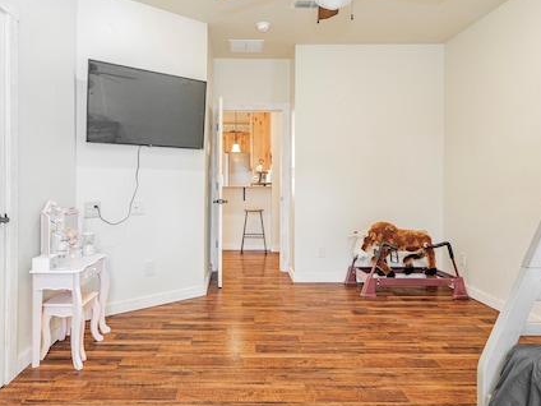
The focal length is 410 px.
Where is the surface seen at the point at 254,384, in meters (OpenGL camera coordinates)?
(-0.10, -1.00, -2.32)

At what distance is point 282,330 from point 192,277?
3.96ft

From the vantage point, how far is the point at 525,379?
1.41 metres

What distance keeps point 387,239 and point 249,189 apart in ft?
11.3

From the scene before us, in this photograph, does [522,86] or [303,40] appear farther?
[303,40]

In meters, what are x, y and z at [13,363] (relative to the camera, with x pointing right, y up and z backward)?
(-1.46, -0.91, -2.24)

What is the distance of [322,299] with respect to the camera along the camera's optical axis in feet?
13.6

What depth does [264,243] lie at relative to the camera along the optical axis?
7.16m

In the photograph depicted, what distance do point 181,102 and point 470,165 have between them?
2966 mm

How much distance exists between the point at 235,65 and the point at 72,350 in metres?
3.89

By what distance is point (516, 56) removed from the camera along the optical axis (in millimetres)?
3610

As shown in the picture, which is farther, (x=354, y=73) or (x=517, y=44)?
(x=354, y=73)

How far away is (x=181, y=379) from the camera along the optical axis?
234cm

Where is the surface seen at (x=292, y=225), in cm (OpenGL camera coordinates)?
(26, -27, -508)

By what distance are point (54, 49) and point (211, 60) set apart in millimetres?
2213

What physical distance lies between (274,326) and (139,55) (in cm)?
256

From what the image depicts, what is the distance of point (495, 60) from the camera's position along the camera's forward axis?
3886 mm

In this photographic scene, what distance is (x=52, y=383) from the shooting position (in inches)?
88.0

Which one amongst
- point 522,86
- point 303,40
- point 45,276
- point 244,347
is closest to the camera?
point 45,276

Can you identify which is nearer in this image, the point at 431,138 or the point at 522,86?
the point at 522,86

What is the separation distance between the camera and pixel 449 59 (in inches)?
185

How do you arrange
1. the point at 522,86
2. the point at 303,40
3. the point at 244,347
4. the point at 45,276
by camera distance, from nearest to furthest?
1. the point at 45,276
2. the point at 244,347
3. the point at 522,86
4. the point at 303,40

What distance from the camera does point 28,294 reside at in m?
2.43
